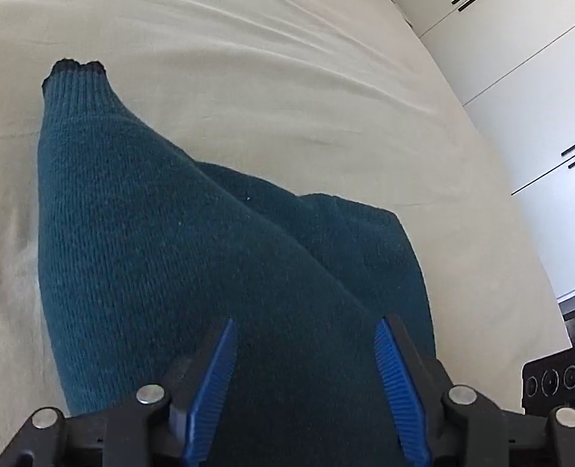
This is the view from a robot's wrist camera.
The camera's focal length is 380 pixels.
Operator: Give me the depth of the point at (450, 139).
Robot: 67.3 centimetres
Operator: Distance of the point at (158, 0) from the lens?
Robot: 28.7 centimetres
Operator: What is the depth value of the point at (103, 401)?
Robot: 10.2 centimetres
Operator: What is the distance between the camera and the point at (132, 289)?
Robot: 12.1 centimetres
Operator: I'd like the distance from the camera to the point at (138, 43).
Robot: 24.7 centimetres
